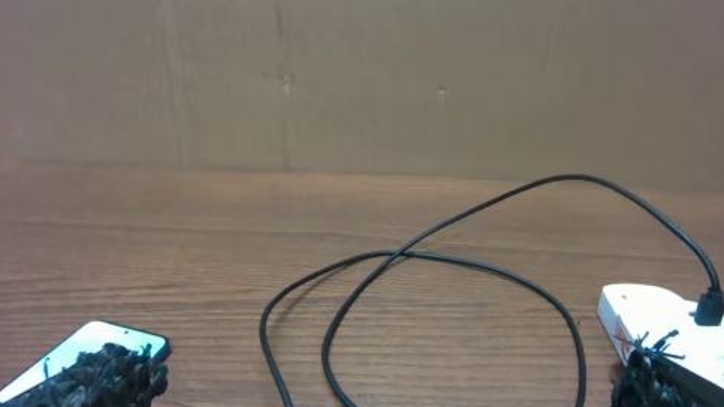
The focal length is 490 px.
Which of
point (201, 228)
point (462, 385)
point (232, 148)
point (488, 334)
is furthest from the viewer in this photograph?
point (232, 148)

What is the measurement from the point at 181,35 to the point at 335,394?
47.9 centimetres

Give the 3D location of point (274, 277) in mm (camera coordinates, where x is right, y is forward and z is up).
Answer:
(-77, 440, -66)

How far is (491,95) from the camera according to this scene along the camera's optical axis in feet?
1.902

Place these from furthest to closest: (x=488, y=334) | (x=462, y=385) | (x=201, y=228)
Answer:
1. (x=201, y=228)
2. (x=488, y=334)
3. (x=462, y=385)

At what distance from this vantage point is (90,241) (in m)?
0.501

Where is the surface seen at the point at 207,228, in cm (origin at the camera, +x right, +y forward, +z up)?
(-16.3, 52.3, -2.6)

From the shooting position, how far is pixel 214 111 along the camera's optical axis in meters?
0.636

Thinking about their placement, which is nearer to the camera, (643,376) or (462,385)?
(643,376)

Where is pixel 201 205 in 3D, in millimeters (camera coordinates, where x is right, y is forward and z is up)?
(-184, 569, -2)

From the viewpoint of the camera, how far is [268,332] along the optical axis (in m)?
0.376

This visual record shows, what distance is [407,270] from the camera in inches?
17.64

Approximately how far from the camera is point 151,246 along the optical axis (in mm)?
490

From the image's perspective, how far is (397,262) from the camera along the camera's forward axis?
45.9 cm

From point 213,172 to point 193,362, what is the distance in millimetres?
349

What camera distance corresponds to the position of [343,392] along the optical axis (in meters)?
0.321

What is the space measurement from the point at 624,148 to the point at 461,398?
424mm

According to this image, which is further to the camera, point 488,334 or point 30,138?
point 30,138

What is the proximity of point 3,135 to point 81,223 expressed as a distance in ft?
0.909

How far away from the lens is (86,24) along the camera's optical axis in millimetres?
610

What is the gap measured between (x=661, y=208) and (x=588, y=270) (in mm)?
182

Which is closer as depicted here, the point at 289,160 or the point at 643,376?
the point at 643,376

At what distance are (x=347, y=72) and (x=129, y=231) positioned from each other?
0.303 meters
